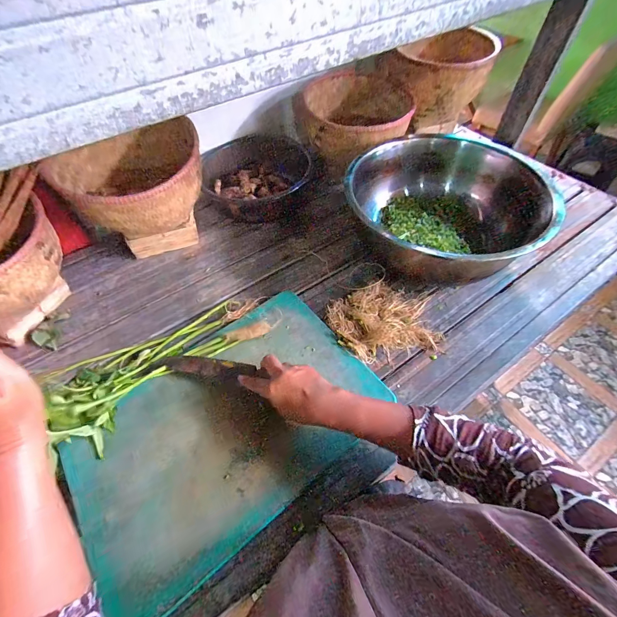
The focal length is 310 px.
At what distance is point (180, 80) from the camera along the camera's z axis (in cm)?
20.3

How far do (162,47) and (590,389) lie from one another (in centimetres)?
206.6

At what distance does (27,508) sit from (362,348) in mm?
440

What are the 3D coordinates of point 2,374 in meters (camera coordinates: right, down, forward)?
(-0.252, 0.055, 0.252)

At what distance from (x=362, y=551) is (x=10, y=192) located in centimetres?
67.9

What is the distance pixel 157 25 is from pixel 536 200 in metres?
0.658

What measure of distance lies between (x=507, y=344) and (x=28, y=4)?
0.656 metres

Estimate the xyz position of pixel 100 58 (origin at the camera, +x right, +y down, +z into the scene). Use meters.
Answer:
(-0.119, -0.143, 0.176)

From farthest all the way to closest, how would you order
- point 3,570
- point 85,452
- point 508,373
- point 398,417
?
point 508,373, point 85,452, point 398,417, point 3,570

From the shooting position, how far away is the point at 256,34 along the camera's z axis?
8.29 inches

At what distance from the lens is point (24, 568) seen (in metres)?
0.250

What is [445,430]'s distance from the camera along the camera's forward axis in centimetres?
34.7

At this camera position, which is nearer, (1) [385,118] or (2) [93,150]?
(2) [93,150]

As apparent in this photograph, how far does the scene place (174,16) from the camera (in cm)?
18.2

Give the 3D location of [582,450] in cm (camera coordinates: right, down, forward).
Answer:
(121.6, 62.8, 136.0)

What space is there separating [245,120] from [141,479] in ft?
2.796

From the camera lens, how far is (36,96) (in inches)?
6.69

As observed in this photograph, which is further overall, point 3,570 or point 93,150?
point 93,150

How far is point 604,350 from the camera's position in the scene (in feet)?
5.403

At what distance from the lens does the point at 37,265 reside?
0.495 m

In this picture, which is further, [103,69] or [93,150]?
[93,150]

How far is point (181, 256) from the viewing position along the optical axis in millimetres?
696

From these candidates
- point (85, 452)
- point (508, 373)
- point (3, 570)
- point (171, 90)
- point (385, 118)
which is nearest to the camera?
point (171, 90)
